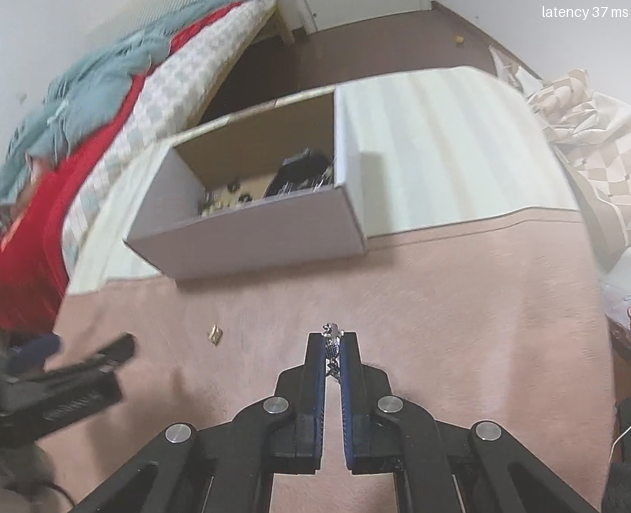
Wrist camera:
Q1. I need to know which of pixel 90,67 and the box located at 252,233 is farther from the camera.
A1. Pixel 90,67, by depth.

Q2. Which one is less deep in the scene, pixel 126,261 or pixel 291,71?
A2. That would be pixel 126,261.

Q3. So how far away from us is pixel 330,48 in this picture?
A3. Close to 63.2 inches.

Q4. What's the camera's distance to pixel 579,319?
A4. Around 5.7 inches.

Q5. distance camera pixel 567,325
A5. That's 5.8 inches.

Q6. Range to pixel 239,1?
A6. Looks like 47.8 inches.

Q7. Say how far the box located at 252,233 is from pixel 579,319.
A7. About 8.8 inches, straight-line.

